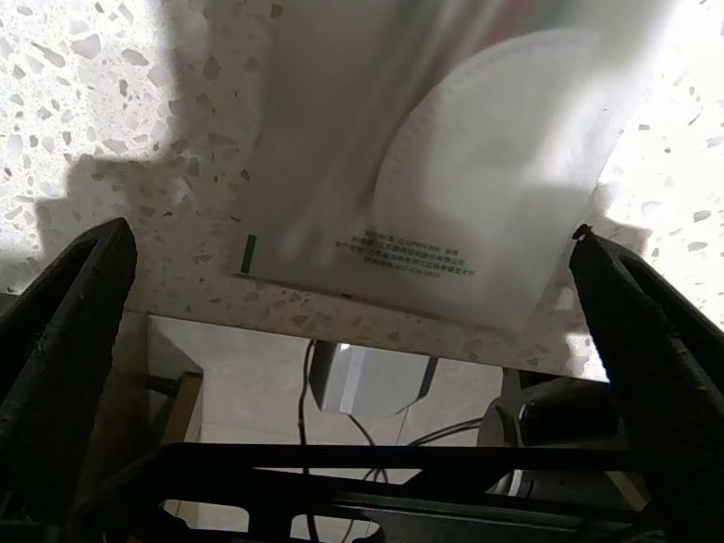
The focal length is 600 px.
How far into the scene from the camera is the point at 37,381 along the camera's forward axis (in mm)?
77

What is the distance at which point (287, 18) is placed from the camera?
0.109 meters

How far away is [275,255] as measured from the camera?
0.434 ft

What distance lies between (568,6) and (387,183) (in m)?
0.045

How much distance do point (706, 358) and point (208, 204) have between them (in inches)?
3.75

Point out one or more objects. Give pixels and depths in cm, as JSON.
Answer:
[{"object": "square packet", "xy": [446, 159], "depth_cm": 12.3}]

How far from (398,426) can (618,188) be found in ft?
4.245

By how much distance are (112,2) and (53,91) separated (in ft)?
0.073

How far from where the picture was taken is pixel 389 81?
0.375ft

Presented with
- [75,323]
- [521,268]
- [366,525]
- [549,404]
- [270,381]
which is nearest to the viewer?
[75,323]

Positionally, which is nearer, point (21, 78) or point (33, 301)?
point (33, 301)

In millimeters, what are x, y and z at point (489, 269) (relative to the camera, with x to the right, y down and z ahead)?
(28, 0, 138)

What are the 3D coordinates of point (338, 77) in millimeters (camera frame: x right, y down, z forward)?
(-5, -37, 114)

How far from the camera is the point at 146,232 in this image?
0.132 meters

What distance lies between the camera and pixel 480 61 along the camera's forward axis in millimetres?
113

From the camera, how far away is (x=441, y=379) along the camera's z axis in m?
1.285

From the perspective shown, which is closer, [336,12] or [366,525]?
[336,12]

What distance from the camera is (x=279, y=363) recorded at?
1366 mm
